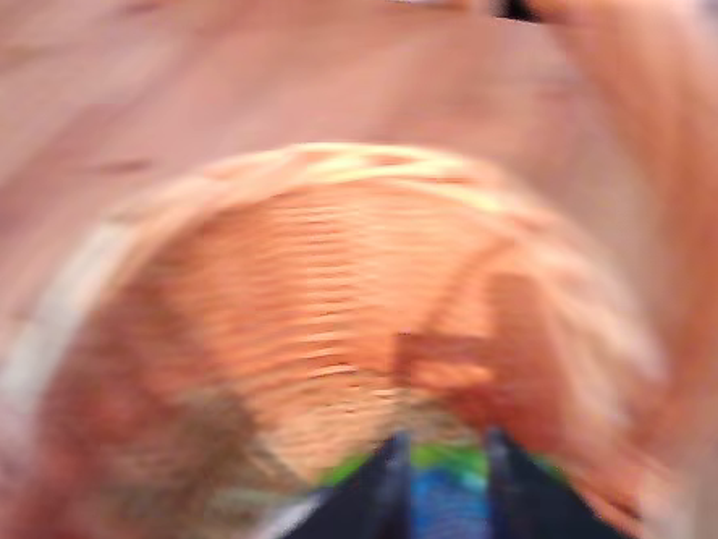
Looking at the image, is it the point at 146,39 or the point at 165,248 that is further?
the point at 146,39

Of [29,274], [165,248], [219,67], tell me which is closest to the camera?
[165,248]

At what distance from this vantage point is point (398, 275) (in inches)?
10.89

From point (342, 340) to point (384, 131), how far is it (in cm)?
14.2

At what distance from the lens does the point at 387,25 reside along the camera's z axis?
45.3 cm

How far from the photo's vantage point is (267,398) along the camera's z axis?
0.969 ft

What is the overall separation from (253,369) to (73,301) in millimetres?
83

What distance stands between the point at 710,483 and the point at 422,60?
0.912 ft

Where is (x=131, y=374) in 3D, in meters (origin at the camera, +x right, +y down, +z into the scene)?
(-0.079, 0.037, 0.263)

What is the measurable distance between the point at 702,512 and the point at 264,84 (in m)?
0.317

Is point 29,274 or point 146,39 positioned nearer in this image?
point 29,274

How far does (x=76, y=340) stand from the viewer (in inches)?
9.44

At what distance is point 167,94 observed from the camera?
0.436m

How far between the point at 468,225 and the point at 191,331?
4.40 inches

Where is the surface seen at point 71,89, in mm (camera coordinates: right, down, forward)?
(-167, -104, 450)

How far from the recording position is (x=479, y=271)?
0.251 m

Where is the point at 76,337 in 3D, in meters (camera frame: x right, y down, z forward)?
(-0.089, 0.022, 0.240)

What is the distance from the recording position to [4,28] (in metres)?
0.499

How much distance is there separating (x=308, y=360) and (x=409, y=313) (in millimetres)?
51

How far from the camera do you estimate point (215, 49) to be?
45.8 centimetres

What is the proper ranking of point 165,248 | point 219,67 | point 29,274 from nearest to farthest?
1. point 165,248
2. point 29,274
3. point 219,67

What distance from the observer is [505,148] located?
1.233ft

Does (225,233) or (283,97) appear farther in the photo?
(283,97)
